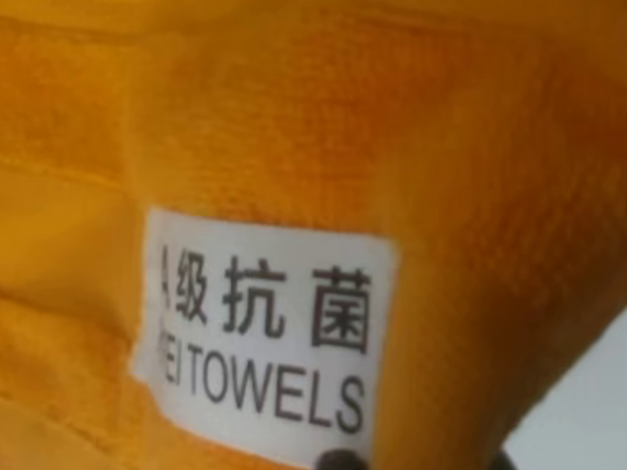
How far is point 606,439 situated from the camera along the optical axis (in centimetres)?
22.3

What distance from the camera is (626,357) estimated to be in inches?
8.64

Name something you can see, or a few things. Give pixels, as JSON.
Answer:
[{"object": "white label", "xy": [269, 335]}]

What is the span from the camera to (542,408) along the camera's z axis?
223 mm

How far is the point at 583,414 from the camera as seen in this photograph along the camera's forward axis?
22.2 cm
